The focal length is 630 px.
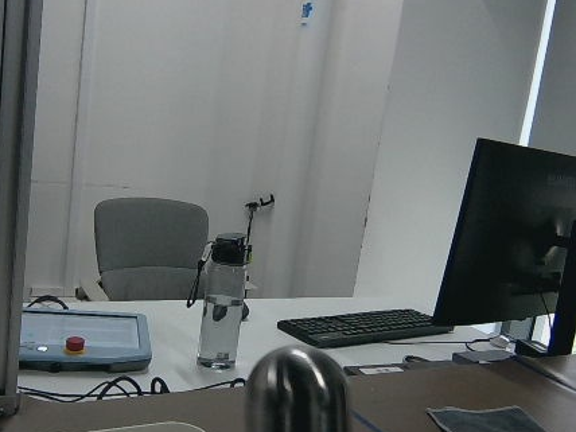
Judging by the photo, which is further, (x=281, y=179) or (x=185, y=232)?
(x=281, y=179)

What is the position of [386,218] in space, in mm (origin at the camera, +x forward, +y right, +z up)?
(2507, 390, -12)

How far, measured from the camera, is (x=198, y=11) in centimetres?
267.3

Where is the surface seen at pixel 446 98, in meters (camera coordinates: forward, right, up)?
(2.562, 0.625, 0.462)

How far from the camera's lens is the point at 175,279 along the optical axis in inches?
89.59

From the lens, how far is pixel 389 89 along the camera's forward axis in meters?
2.393

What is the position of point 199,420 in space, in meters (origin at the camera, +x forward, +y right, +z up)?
(0.648, -0.093, -0.217)

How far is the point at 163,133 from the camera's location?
267.6cm

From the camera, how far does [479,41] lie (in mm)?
2607

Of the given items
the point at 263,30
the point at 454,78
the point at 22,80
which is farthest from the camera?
the point at 263,30

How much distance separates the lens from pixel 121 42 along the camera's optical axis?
8.266 feet

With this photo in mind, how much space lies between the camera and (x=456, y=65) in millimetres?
2562

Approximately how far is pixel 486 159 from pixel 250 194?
1.977m

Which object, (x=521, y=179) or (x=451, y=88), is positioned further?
(x=451, y=88)

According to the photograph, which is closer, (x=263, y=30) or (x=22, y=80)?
(x=22, y=80)

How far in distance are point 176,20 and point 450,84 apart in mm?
1139

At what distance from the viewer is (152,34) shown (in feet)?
8.473

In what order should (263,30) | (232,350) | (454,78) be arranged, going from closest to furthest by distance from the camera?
(232,350) < (454,78) < (263,30)

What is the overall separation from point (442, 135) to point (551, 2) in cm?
79.7

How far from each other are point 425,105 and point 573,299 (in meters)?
1.478

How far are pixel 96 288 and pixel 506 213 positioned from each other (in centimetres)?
137.6

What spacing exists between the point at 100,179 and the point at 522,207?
1857 mm

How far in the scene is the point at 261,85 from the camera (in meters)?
2.891
